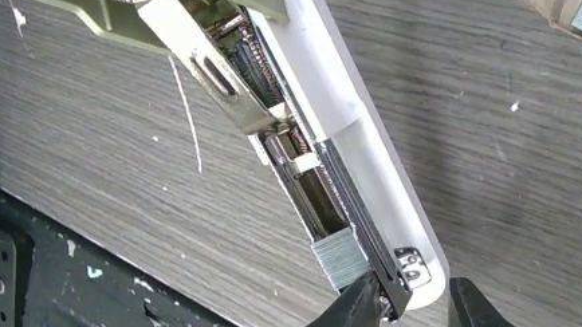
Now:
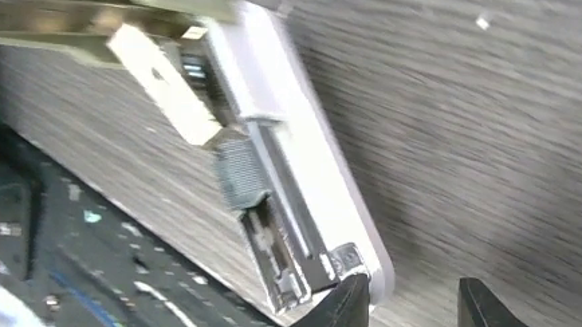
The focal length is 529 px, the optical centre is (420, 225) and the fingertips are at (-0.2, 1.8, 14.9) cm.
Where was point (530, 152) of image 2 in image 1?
[560, 217]
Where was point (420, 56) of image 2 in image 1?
[455, 133]
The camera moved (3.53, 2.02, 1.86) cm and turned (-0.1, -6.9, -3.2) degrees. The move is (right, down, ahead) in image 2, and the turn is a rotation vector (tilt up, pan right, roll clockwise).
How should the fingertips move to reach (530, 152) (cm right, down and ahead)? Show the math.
Match in image 1: (560, 217)
Lens distortion: small
Without the rotation = (560, 217) rotated by (0.1, 6.9, 3.2) degrees = (631, 226)
Parallax in x = 631 - 530 = 101 px
Pixels from centre = 631 - 420 = 211 px
Depth = (focal length · move right - pixels from centre · move ahead) / parallax = (529 · 3.53 - 211 · 1.86) / 101 = (1867.37 - 392.46) / 101 = 1474.91 / 101 = 14.6 cm
Right of the camera = (x - centre x) · depth / focal length = (530 - 420) · 14.6 / 529 = 3.0 cm
Down from the camera = (y - centre y) · depth / focal length = (152 - 225) · 14.6 / 529 = -2.0 cm
From the fingertips = (right, down, depth) - fingertips = (3.0, -2.0, 14.6) - (-0.2, 1.8, 14.9) = (3.2, -3.8, -0.3) cm
Between the fingers? no
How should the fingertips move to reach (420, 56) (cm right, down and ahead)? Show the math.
Match in image 1: (455, 133)
Lens distortion: small
Without the rotation = (455, 133) rotated by (0.1, 6.9, 3.2) degrees = (525, 134)
Parallax in x = 525 - 420 = 105 px
Pixels from centre = 525 - 420 = 105 px
Depth = (focal length · move right - pixels from centre · move ahead) / parallax = (529 · 3.53 - 105 · 1.86) / 105 = (1867.37 - 195.3) / 105 = 1672.07 / 105 = 15.9 cm
Right of the camera = (x - centre x) · depth / focal length = (420 - 420) · 15.9 / 529 = 0.0 cm
Down from the camera = (y - centre y) · depth / focal length = (56 - 225) · 15.9 / 529 = -5.1 cm
From the fingertips = (right, down, depth) - fingertips = (0.0, -5.1, 15.9) - (-0.2, 1.8, 14.9) = (0.2, -6.9, 1.0) cm
Between the fingers? no
